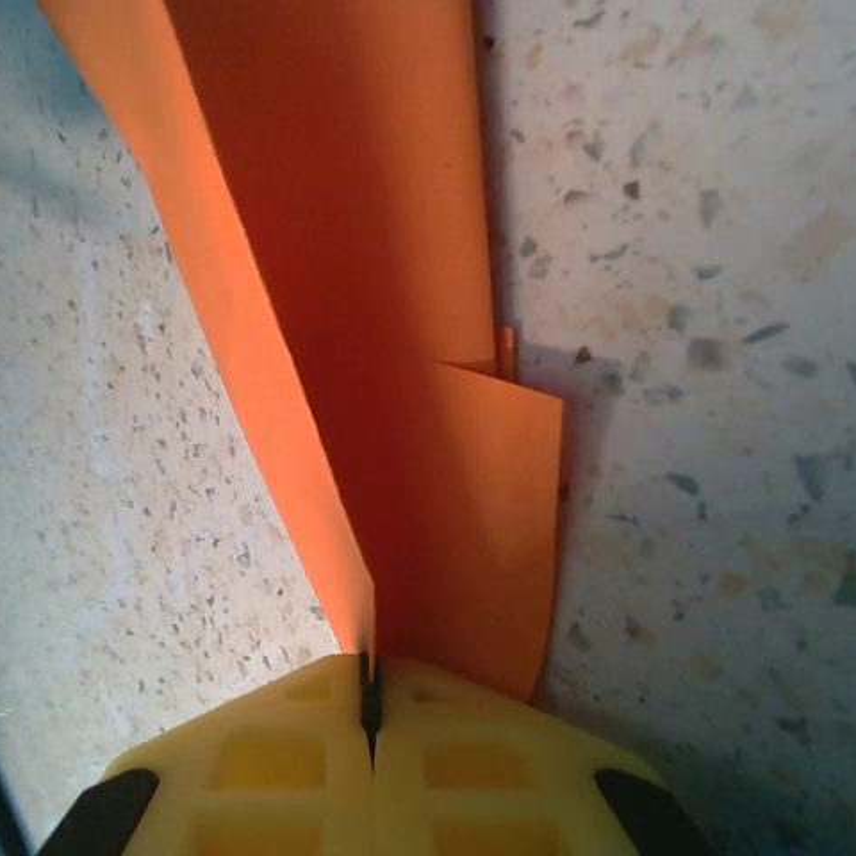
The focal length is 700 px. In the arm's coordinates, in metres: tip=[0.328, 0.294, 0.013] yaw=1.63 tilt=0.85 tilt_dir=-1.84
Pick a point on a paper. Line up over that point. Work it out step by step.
Paper: at (362, 268)
Where the gripper would land: (407, 676)
Error right in the picture ≈ 0.000 m
Error up in the picture ≈ 0.056 m
Picture right, in the arm's axes = (cos(yaw), sin(yaw)) = (cos(1.63), sin(1.63)) = (-0.059, 0.998)
Picture up, in the arm's axes = (-sin(yaw), cos(yaw)) = (-0.998, -0.059)
Move = error right · picture right + error up · picture up = 0.000 · (-0.059, 0.998) + 0.056 · (-0.998, -0.059) = (-0.056, -0.003) m
New position = tip + move = (0.328, 0.294) + (-0.056, -0.003) = (0.272, 0.291) m
Length of the move = √((-0.056)² + (-0.003)²) = 0.056 m
Lined up before moving (within 0.02 m)? 0.056 ≥ 0.02, so no
